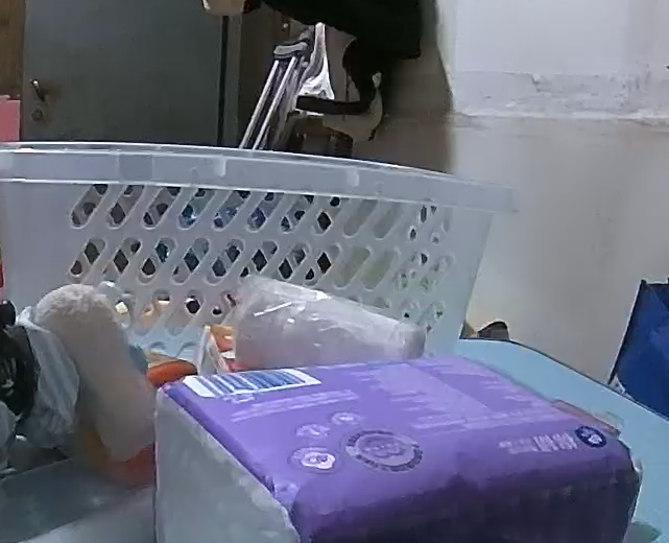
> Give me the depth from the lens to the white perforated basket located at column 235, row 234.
It's about 37.3 cm away.
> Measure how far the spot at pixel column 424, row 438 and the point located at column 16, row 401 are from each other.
Estimated: 14.5 cm.
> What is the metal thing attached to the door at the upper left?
A door handle
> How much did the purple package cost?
The photo can't tell me that.
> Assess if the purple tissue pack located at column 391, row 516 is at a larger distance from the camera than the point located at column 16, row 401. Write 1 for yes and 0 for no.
0
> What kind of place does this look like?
It looks like a cluttered indoor room with a door and a worn, pale wall.
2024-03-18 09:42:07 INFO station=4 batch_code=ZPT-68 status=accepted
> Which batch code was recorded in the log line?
ZPT-68
